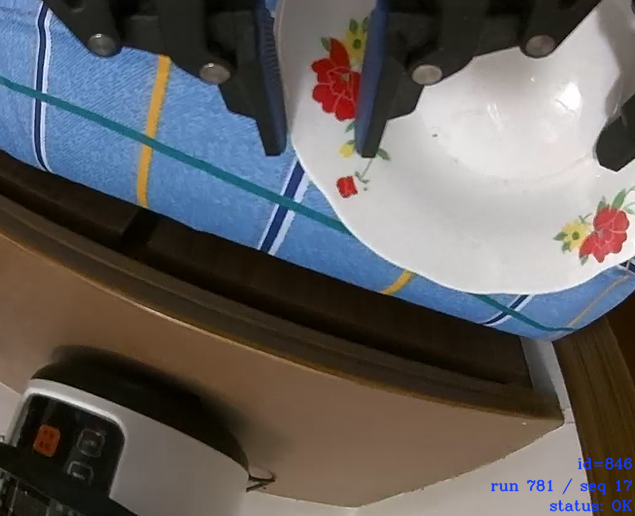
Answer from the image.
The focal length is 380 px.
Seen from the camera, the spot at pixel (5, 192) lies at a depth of 19 centimeters.
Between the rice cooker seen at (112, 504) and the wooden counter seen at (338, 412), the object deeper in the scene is the wooden counter.
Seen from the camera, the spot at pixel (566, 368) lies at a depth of 27 centimeters.
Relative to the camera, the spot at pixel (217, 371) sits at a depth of 22 centimeters.
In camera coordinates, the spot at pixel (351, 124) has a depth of 12 centimeters.
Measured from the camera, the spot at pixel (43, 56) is 13 centimeters away.
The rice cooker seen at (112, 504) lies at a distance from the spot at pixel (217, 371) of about 11 centimeters.
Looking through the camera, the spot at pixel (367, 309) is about 26 centimeters away.
